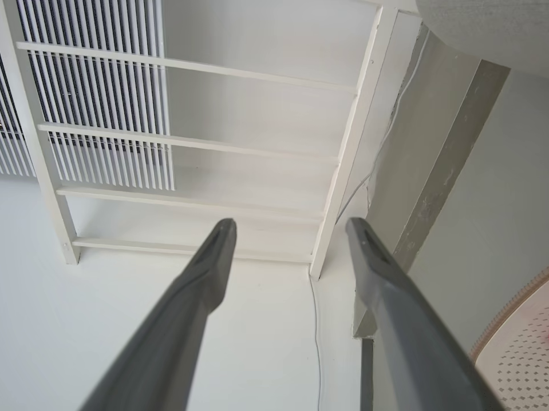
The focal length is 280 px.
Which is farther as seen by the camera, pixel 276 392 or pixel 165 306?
pixel 276 392

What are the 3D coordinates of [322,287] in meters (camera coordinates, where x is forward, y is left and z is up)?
(1.024, -0.177, -0.301)

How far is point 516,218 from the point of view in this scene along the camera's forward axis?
0.492m

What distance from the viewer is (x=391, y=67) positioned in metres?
0.835

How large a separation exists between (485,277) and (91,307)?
1121 millimetres

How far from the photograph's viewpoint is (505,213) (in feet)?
1.693

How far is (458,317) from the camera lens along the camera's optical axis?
61.3 centimetres

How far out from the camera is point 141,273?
0.973 metres

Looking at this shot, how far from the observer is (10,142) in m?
0.930

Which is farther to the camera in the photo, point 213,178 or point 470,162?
point 213,178

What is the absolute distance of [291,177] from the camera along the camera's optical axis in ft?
3.491

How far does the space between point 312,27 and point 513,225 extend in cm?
73.3

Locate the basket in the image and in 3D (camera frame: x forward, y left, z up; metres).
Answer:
(534, 319), at (0.336, -0.336, -0.148)

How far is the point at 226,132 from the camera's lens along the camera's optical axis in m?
0.990

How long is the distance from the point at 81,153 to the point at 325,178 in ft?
2.622

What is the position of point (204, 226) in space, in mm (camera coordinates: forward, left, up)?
(1016, 248, -74)

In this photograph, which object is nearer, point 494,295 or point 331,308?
point 494,295

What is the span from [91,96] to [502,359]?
101.6cm
